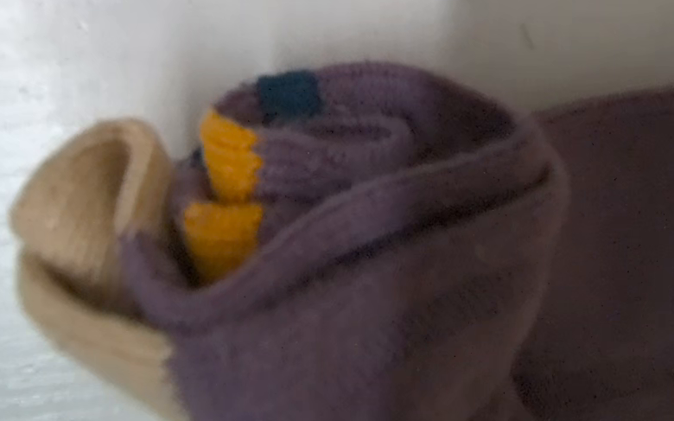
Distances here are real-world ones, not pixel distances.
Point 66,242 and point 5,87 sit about 3 cm from each other.
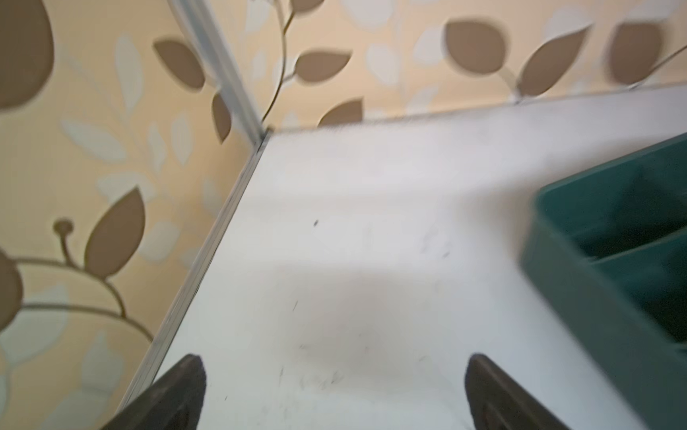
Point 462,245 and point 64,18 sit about 49 cm from each other.
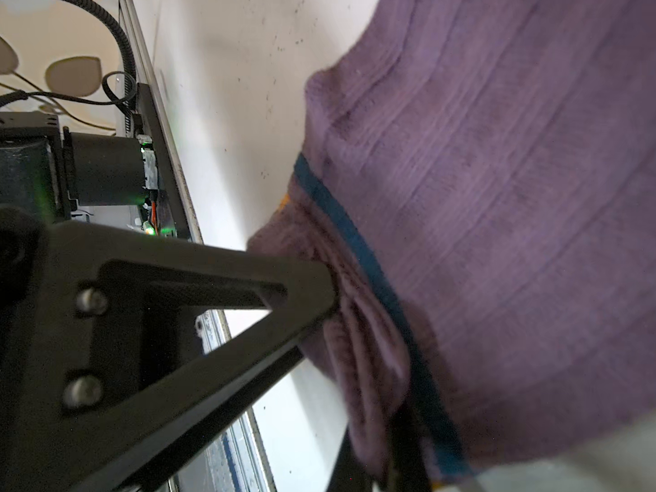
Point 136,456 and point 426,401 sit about 7 cm from each other.
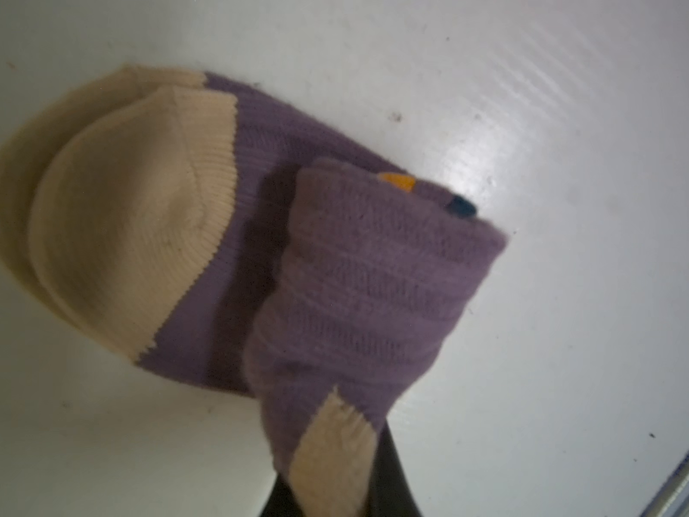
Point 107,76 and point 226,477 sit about 14 cm from each other.
